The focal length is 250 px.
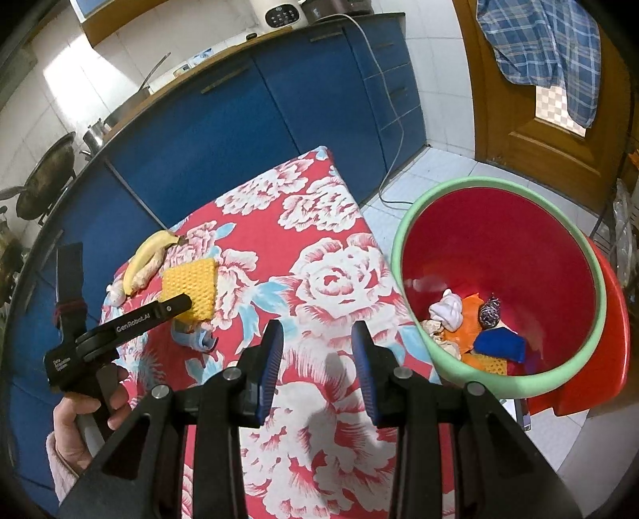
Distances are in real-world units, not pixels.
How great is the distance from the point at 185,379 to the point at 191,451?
0.258ft

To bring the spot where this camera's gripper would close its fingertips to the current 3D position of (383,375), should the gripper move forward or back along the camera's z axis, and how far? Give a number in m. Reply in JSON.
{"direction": "back", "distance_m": 0.050}

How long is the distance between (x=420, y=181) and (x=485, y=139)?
0.42m

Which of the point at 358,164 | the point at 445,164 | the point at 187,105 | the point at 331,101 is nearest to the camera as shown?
the point at 187,105

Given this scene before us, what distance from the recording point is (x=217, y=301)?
25.6 cm

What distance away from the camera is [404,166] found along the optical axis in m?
1.12

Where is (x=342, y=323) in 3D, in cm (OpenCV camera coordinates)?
(1.9, 4.6, 18.8)

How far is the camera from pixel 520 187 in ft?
0.70

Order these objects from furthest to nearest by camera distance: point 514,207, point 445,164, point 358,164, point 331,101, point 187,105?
point 445,164, point 358,164, point 331,101, point 187,105, point 514,207

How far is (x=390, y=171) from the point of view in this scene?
1.07 m

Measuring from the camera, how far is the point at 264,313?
0.22 m

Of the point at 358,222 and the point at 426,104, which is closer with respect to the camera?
the point at 358,222

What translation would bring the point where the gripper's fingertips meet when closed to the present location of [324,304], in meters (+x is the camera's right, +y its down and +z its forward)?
(0.004, -0.003, 0.076)

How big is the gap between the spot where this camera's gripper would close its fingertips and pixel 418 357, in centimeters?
7.6

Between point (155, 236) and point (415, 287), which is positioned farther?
point (155, 236)

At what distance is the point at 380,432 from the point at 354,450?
2.2cm

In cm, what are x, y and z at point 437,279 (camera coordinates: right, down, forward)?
(18.8, 2.4, 35.5)

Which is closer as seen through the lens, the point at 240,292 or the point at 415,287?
the point at 240,292

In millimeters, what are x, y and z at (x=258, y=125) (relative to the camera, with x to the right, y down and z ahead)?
(-171, -397, 607)

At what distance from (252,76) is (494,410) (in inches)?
30.09

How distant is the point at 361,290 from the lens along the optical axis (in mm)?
200

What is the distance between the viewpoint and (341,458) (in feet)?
0.41

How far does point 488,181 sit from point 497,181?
13 mm

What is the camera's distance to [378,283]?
19.8 cm

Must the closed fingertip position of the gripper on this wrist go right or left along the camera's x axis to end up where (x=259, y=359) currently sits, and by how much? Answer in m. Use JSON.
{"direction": "left", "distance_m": 0.024}

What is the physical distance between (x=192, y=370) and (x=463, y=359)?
1.250 ft

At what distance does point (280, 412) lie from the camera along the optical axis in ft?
0.53
